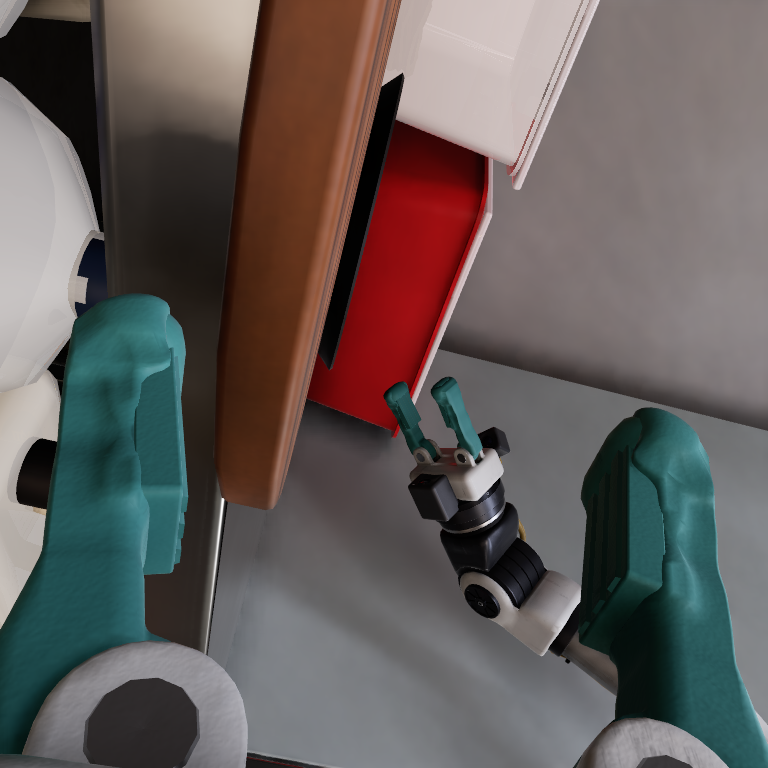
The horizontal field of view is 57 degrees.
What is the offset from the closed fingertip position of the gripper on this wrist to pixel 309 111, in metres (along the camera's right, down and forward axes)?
(-0.014, -0.045, -0.015)

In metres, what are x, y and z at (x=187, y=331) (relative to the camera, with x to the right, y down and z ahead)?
(-0.054, -0.014, 0.193)

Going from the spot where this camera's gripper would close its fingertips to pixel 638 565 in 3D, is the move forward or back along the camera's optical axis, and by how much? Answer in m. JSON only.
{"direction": "back", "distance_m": 0.030}

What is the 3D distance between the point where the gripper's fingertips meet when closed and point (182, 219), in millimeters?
79

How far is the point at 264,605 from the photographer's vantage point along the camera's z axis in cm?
74.7

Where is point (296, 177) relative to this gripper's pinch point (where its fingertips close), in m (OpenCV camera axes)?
(-0.017, -0.037, -0.009)

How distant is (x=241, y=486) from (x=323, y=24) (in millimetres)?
126

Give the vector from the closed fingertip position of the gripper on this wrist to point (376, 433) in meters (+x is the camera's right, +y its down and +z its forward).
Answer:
(-0.012, 0.063, 0.824)

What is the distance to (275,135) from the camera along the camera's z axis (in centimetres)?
11.0

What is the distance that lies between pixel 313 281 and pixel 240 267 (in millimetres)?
13

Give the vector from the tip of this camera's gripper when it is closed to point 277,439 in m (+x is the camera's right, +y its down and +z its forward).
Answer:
(-0.027, 0.010, 0.040)

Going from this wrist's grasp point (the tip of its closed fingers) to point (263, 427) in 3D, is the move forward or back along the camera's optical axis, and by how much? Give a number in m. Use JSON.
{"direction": "forward", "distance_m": 0.036}

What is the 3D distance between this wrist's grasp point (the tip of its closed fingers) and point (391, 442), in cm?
82.3

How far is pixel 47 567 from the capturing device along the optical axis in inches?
2.83

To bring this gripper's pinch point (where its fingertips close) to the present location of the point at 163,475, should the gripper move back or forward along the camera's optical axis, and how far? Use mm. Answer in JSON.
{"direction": "back", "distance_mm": 38}

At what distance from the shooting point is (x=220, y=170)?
0.157 metres

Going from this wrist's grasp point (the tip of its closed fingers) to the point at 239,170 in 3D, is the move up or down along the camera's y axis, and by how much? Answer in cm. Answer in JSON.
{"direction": "up", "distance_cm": 3.8}

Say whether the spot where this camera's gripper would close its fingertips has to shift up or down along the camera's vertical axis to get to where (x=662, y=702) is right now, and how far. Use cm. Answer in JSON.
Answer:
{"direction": "down", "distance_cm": 3.3}

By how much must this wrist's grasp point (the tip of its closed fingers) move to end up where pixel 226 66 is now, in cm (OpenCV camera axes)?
(-3.4, -6.7, 1.8)
